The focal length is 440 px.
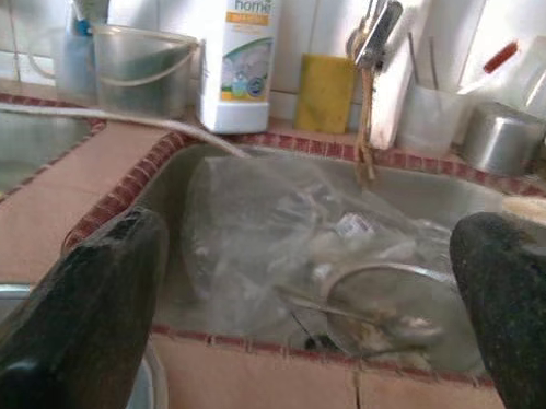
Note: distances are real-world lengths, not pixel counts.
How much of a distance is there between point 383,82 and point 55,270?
46.7 cm

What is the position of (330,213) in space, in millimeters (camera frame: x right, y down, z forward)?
(65, 10, 498)

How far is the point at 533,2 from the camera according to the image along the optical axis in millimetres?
499

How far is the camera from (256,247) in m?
0.468

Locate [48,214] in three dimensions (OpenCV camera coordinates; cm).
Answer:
(-15.4, 0.7, 30.2)

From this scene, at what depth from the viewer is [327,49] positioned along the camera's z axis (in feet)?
1.751

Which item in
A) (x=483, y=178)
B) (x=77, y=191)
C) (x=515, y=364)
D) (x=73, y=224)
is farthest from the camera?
(x=483, y=178)

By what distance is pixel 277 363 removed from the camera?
211mm

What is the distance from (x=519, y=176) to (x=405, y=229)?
5.65 inches

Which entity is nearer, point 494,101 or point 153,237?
point 153,237

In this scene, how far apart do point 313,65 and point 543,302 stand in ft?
1.581

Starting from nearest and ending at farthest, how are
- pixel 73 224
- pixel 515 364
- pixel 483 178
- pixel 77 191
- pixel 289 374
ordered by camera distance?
pixel 515 364, pixel 289 374, pixel 73 224, pixel 77 191, pixel 483 178

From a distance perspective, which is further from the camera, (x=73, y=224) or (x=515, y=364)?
(x=73, y=224)

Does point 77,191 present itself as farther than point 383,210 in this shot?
No

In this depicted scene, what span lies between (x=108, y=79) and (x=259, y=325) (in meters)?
0.295

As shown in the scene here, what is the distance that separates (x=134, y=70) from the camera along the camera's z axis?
457mm

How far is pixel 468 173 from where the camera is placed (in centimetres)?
50.7

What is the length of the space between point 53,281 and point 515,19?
58.7 cm

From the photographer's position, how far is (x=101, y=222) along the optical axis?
307 millimetres

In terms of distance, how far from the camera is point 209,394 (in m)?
0.188

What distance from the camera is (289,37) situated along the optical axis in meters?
0.527

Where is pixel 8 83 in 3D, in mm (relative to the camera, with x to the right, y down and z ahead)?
(-343, -157, 572)

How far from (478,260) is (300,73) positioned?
0.475 m
